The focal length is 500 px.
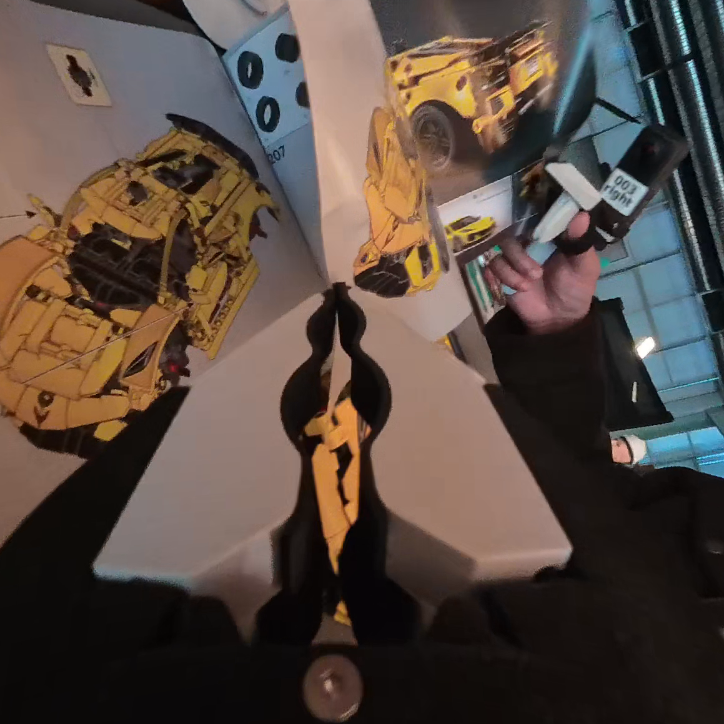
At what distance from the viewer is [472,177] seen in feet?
1.222

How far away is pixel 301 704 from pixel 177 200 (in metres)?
0.213

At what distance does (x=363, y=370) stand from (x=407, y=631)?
0.577 ft

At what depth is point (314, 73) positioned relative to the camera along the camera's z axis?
0.117 metres

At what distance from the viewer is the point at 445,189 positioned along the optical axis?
1.204 ft

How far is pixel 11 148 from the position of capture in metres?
0.153

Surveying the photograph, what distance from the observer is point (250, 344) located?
0.106 meters

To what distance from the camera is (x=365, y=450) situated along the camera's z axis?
8.4 cm

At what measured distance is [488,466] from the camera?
0.080 m

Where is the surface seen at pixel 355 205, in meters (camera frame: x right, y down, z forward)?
(-0.002, -0.044, 0.136)

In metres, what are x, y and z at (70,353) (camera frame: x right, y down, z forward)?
(-0.092, -0.003, 0.154)

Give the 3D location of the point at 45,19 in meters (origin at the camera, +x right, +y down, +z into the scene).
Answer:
(-0.119, -0.130, 0.179)

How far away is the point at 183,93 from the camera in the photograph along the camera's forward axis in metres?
0.236

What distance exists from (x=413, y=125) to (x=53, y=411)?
0.874ft

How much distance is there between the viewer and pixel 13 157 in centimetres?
15.3
